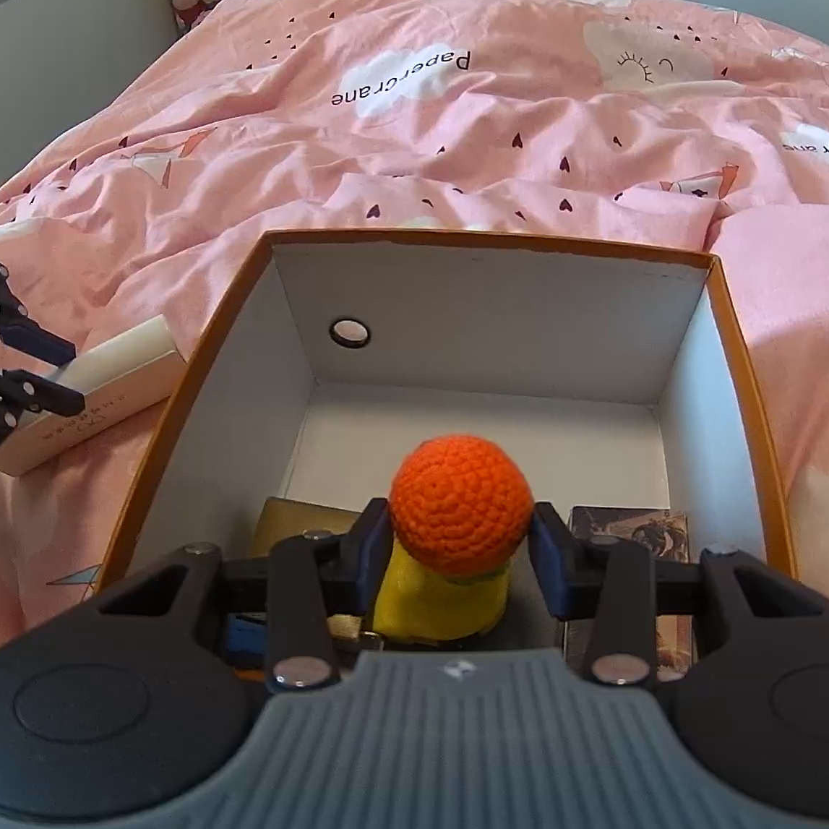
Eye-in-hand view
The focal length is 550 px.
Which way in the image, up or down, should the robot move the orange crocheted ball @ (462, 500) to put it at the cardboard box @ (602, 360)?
up
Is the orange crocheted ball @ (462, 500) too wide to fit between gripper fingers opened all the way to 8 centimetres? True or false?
false
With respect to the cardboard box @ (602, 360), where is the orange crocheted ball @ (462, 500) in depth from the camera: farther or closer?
closer
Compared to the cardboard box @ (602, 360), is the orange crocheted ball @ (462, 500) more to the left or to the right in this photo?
left
